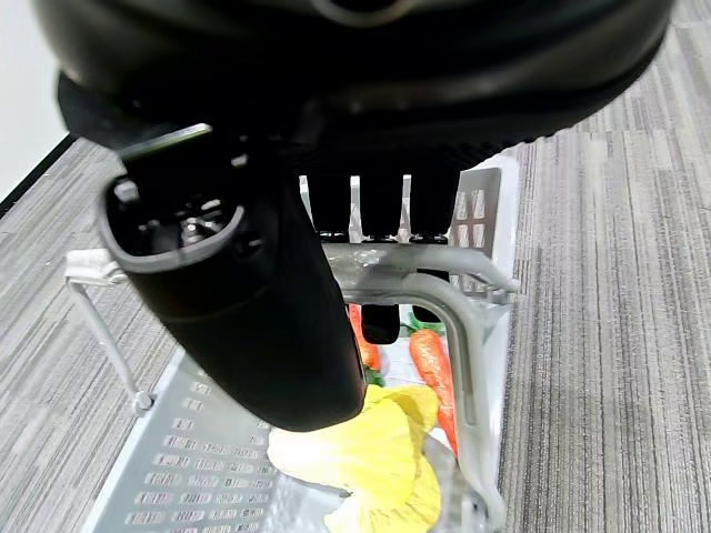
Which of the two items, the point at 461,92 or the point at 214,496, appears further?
the point at 214,496

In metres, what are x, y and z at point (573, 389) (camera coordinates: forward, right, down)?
(0.554, 0.362, 0.186)

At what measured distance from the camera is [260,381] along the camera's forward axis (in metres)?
0.069

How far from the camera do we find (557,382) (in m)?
0.567

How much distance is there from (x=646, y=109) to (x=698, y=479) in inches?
33.32

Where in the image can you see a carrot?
[430, 361]

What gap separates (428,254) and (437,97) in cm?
5.7

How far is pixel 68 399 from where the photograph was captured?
2.948 feet

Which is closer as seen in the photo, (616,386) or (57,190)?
(616,386)

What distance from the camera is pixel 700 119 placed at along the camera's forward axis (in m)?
0.773

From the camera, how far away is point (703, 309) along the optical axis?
0.558m

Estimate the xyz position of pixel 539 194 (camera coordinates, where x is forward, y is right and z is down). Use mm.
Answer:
(794, 436, -195)

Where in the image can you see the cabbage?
(367,454)

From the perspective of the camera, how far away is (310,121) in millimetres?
50

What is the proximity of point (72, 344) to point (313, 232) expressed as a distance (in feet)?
4.306

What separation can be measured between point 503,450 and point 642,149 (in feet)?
2.489

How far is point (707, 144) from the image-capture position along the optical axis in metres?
0.730

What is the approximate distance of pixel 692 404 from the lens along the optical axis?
0.494 meters
